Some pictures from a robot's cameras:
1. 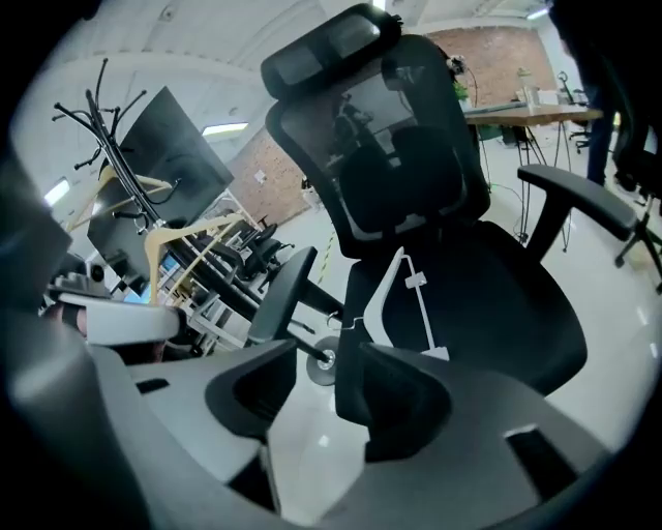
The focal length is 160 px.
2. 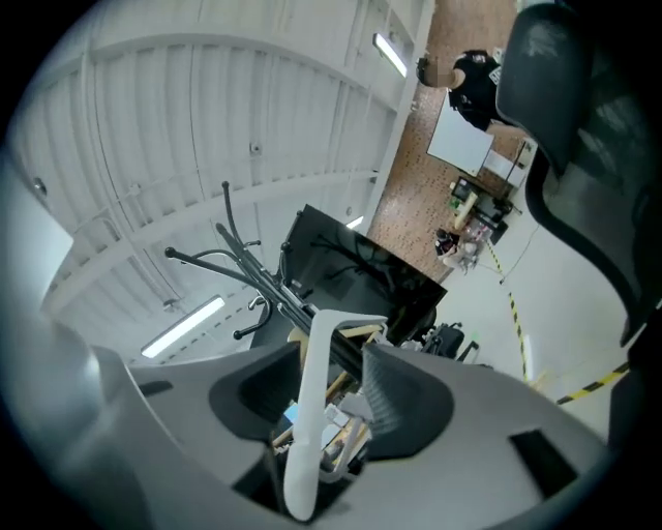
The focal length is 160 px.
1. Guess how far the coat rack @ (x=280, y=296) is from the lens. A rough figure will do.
It's roughly 32 cm from the lens.
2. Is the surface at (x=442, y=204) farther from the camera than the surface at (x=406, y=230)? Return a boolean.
false
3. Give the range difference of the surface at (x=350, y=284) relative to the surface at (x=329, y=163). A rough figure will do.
-166 cm, approximately.
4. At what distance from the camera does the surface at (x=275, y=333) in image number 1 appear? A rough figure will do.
About 21 cm from the camera.
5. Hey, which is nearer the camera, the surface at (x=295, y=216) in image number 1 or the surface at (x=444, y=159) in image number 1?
The surface at (x=444, y=159) in image number 1 is nearer.
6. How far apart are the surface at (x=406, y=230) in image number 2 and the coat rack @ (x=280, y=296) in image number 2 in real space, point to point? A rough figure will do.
Roughly 382 cm in a straight line.
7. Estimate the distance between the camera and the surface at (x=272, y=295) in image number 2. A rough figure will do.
I'd estimate 32 cm.
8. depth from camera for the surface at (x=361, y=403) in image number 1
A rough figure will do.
22 cm from the camera.
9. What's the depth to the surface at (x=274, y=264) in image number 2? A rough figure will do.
It's about 273 cm away.
